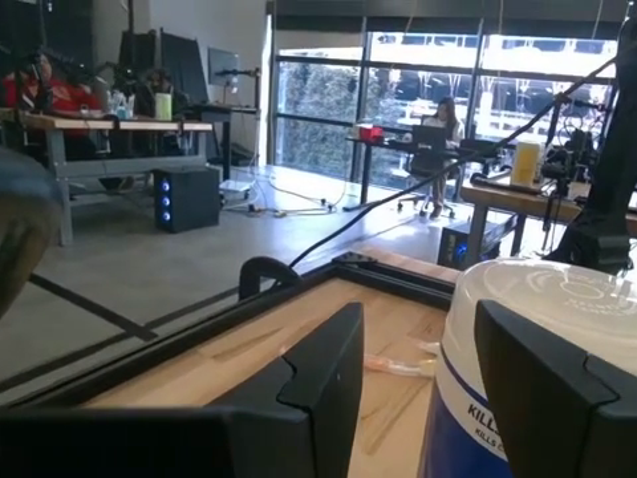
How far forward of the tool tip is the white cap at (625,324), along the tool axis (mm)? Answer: Approx. 42 mm.
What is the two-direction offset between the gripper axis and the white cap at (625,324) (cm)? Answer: Move 7.9 cm to the right and 2.7 cm down.
